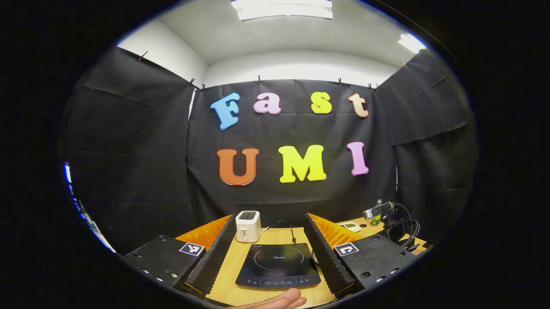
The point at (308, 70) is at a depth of 127.2 cm.
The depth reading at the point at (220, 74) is 151.6 cm.
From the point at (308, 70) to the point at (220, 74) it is 120.7 cm.
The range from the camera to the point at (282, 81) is 106.8 cm.
